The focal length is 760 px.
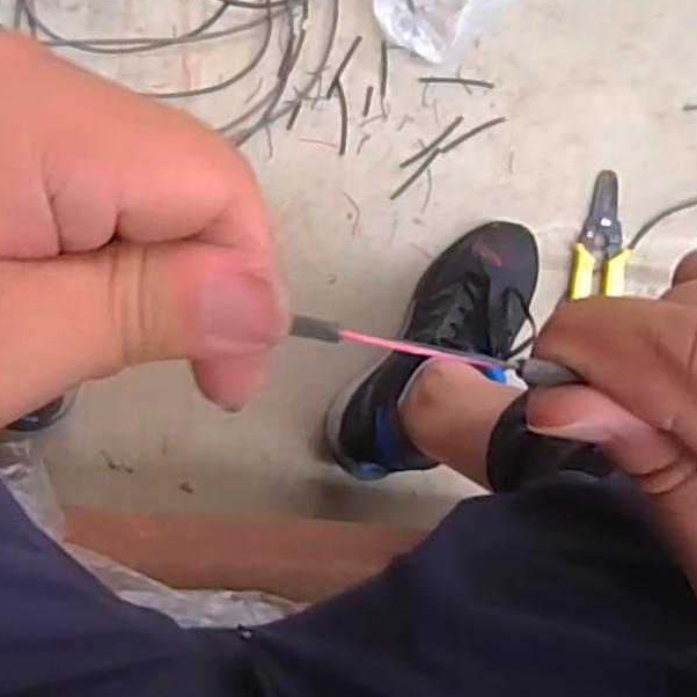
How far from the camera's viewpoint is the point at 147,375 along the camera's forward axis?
718mm

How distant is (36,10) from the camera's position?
0.633 m

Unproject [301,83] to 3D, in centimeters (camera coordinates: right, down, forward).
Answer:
(-4.7, -25.6, 70.7)

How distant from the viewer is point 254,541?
24.54 inches

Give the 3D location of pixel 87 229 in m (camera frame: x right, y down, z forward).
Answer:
(-0.043, -0.019, 0.118)

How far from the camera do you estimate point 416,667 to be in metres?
0.394

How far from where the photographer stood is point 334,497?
0.814 m

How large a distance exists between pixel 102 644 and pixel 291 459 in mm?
406

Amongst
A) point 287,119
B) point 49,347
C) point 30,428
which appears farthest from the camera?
point 287,119

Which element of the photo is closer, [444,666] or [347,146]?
[444,666]

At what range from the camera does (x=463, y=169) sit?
0.771 m

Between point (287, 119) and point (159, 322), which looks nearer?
point (159, 322)

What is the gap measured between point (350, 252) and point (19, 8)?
386 mm

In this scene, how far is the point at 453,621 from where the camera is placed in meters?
0.391

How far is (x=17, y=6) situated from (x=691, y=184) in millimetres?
691

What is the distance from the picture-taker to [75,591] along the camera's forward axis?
36.6 centimetres

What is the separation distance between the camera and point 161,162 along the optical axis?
118mm

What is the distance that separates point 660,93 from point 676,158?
6.9 centimetres

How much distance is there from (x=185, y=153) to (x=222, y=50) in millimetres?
622

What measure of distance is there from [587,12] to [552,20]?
0.125ft

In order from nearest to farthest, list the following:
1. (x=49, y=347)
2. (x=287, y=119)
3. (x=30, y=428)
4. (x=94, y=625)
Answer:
(x=49, y=347)
(x=94, y=625)
(x=30, y=428)
(x=287, y=119)

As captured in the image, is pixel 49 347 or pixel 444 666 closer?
pixel 49 347

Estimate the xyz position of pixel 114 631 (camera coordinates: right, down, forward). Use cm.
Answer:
(-11.6, 13.6, 37.8)
